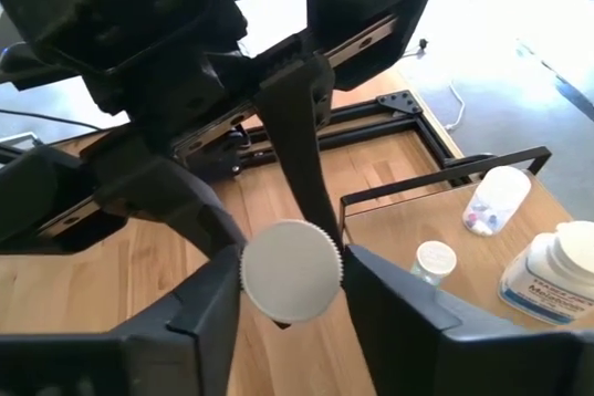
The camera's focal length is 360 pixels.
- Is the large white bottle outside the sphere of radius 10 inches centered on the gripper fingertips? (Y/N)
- N
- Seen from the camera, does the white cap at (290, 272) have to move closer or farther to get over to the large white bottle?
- farther
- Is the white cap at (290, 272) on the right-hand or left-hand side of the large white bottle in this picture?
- left
